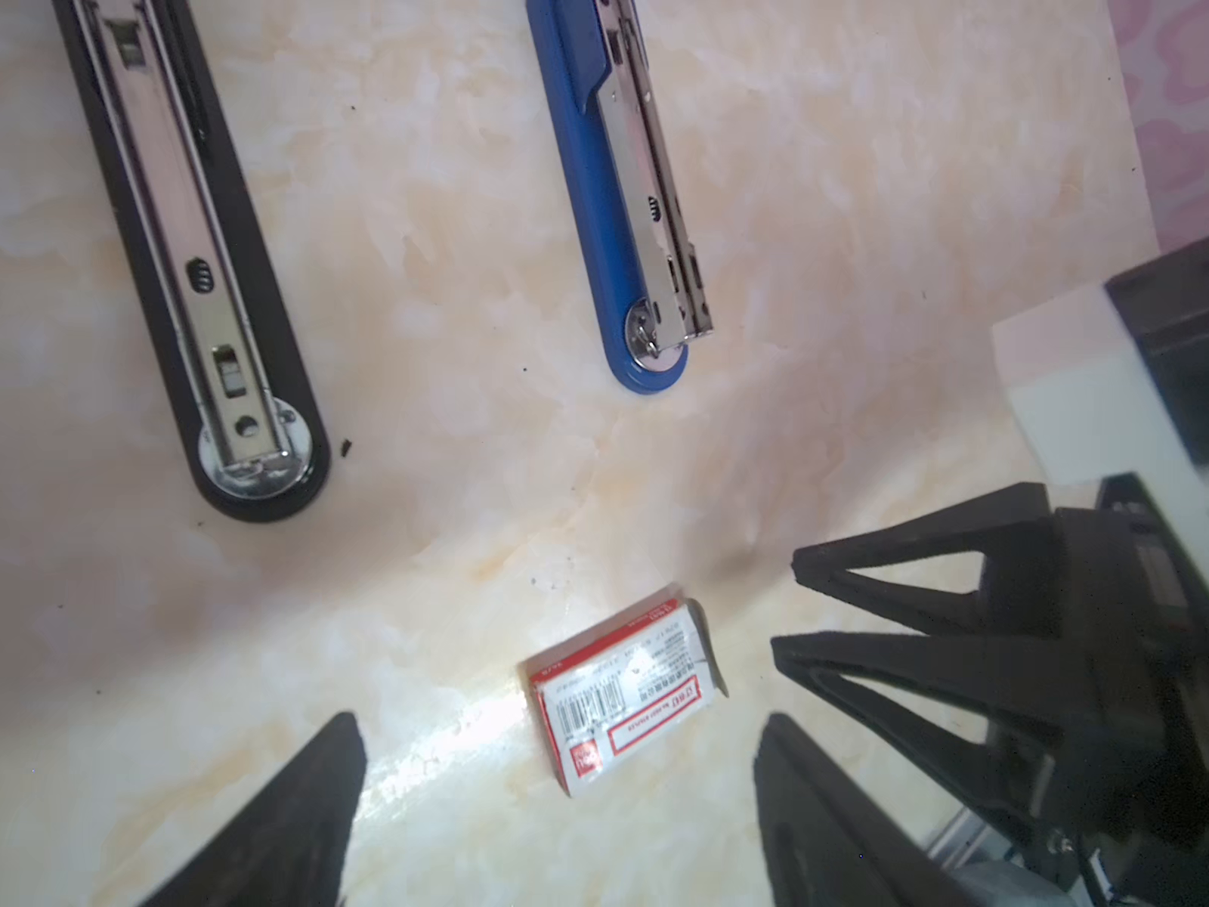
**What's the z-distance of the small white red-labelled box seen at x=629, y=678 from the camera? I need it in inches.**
7.6 inches.

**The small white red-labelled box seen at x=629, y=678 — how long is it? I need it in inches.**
3.0 inches.

